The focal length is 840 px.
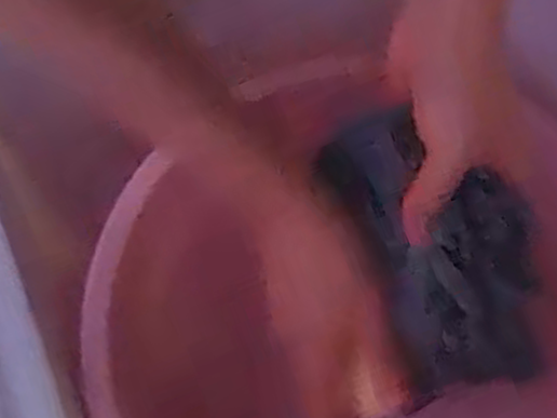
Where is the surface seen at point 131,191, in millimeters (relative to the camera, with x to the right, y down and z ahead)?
(-81, -10, 482)

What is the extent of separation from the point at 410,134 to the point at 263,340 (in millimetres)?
224

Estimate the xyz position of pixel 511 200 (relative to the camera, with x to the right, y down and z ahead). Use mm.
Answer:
(110, -4, 389)

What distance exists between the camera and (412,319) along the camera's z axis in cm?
41.3

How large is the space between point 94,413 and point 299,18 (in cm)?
27.0

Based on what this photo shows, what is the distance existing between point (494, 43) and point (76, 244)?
0.873 feet

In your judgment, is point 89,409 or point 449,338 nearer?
point 449,338

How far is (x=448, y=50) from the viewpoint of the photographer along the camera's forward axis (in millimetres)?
388

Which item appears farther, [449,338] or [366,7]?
[366,7]

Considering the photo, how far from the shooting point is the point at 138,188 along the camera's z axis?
0.48 m

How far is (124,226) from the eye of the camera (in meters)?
0.48

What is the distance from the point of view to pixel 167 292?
1.726 feet

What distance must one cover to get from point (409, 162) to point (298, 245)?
0.07 meters

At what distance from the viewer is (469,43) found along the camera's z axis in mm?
383

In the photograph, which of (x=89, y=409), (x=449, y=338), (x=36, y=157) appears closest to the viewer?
(x=449, y=338)

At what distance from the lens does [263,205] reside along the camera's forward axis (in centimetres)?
41.1

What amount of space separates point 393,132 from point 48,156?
21.1cm

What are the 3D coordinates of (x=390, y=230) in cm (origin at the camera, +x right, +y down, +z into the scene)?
(5.5, 1.1, 41.5)

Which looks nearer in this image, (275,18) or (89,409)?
(89,409)

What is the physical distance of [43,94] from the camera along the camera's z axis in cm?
50.7

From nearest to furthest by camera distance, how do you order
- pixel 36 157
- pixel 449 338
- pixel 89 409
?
pixel 449 338 → pixel 89 409 → pixel 36 157

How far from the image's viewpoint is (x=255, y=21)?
1.792 ft

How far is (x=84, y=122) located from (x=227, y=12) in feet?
0.37
